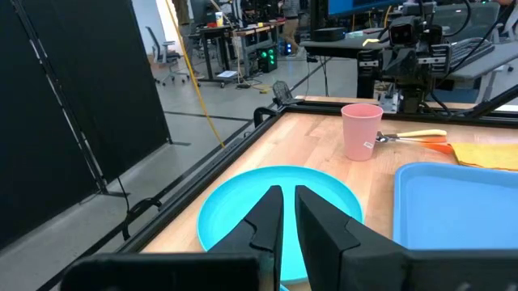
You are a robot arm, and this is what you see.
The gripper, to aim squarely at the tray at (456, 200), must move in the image down.
